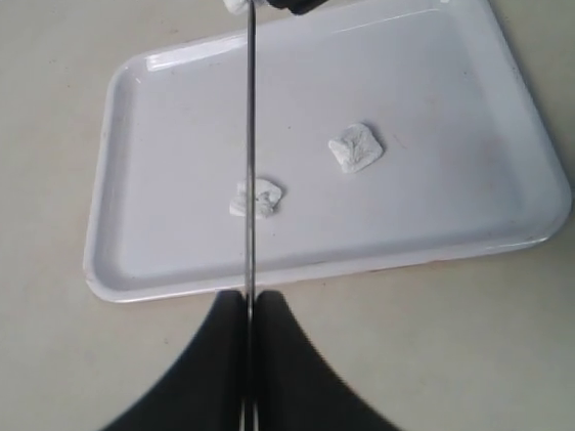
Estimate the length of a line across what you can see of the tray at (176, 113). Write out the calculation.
Actual size: about 26.0 cm
Edges: (96, 172), (535, 108)
Size in pixels = sqrt((535 - 96)^2 + (172 - 108)^2) = 444 px
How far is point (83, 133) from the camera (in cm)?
36.3
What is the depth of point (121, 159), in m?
0.34
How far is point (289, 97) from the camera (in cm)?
32.7
